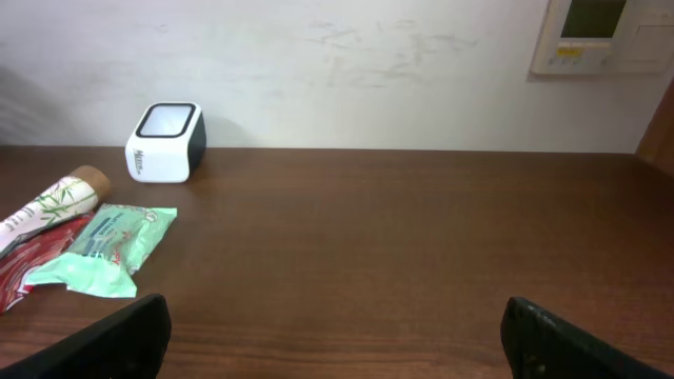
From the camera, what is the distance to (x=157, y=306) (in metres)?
0.09

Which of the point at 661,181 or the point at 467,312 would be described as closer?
the point at 467,312

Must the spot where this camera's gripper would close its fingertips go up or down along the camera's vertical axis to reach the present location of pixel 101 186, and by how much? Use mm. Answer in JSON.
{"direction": "up", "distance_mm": 37}

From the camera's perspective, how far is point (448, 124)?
2.020 feet

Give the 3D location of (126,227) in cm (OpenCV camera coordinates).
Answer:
(-20.8, 4.0, 34.2)

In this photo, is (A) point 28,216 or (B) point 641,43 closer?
(A) point 28,216

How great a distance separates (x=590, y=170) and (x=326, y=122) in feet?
1.52

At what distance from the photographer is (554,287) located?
337mm

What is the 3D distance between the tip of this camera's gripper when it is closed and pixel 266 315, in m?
0.23

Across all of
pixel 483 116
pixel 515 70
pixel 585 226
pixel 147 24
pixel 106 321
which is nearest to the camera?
pixel 106 321

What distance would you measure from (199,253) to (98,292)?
97mm

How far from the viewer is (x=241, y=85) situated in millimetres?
580

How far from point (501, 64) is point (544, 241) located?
316mm

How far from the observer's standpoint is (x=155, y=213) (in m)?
0.38

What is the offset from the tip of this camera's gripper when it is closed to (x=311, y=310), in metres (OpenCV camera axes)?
(-0.020, 0.075, 0.213)

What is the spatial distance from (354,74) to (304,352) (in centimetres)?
44.4

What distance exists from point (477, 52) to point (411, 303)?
17.23 inches

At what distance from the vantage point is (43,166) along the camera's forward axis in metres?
0.55

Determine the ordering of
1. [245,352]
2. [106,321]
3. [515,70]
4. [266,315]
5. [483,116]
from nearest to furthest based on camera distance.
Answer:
[106,321] < [245,352] < [266,315] < [515,70] < [483,116]

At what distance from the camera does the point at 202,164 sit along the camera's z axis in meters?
0.57

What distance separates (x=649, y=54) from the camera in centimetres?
55.5

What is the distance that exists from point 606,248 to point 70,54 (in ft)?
2.68

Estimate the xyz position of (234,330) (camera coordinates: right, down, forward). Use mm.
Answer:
(-84, 120, 287)

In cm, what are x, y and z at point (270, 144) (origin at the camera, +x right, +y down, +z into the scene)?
(-11.8, -8.0, 63.3)

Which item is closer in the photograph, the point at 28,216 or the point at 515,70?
the point at 28,216

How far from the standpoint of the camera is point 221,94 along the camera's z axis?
1.923 feet

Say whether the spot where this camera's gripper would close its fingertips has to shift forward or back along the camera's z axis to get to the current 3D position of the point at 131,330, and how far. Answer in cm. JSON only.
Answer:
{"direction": "back", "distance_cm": 1.7}
